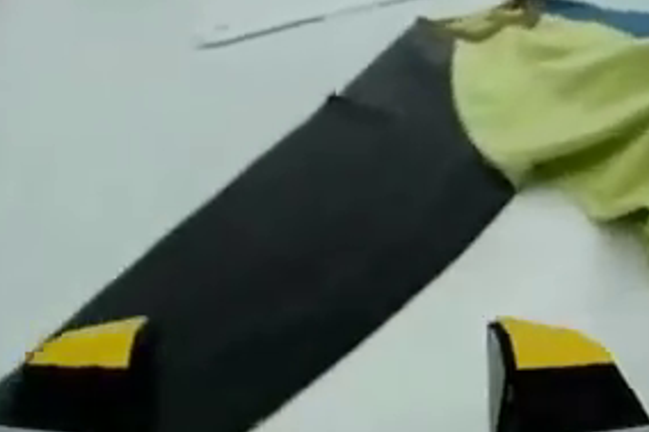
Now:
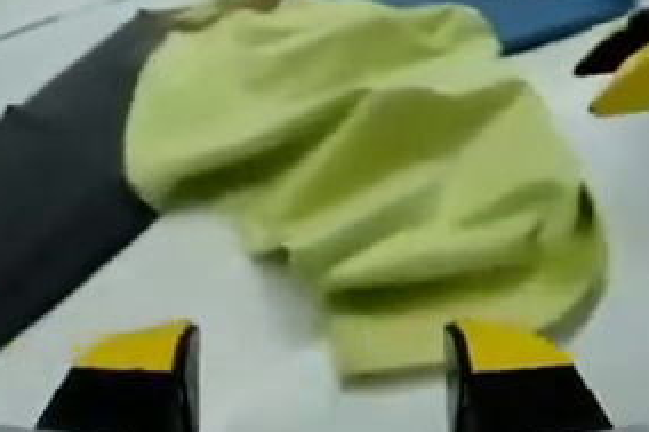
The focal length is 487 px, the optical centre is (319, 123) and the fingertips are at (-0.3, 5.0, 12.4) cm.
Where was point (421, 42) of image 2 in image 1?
out of view
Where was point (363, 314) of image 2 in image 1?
out of view
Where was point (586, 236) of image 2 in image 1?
out of view
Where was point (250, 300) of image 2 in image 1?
[600, 251]
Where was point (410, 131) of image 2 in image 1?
out of view
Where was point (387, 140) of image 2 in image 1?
out of view
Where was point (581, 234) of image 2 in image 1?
out of view
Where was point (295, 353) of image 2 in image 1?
[639, 283]
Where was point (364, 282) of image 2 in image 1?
out of view
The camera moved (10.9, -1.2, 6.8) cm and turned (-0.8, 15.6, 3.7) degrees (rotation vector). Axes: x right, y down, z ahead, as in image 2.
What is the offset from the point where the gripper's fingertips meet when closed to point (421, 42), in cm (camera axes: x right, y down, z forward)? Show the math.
Match in image 1: out of view, so can't triangulate
Depth by eye ≈ 27.4 cm
Right of the camera ≈ 5.9 cm
Down from the camera ≈ -4.7 cm
Offset = (right, down, depth) − fingertips = (5.9, -4.7, 27.4) − (-0.3, 5.0, 12.4) = (6.2, -9.7, 15.0) cm
Between the fingers? no
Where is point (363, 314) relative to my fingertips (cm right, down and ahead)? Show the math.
Match in image 1: out of view, so can't triangulate
Depth by eye ≈ 15.9 cm
Right of the camera ≈ 1.5 cm
Down from the camera ≈ 6.6 cm
Offset = (right, down, depth) − fingertips = (1.5, 6.6, 15.9) − (-0.3, 5.0, 12.4) = (1.8, 1.6, 3.5) cm
Between the fingers? no
